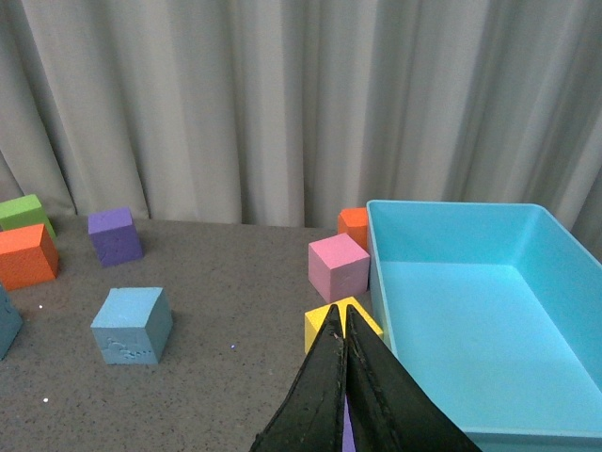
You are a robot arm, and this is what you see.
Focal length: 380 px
between the smooth blue block near [133, 324] and the large light blue bin which is further from camera
Answer: The large light blue bin is deeper.
I'd like to know the width of the smooth blue block near [133, 324].
Answer: That'd be about 88 mm.
Find the real distance, not the image one, between the smooth blue block near [133, 324] and the large light blue bin near [485, 291].
Answer: Roughly 442 mm.
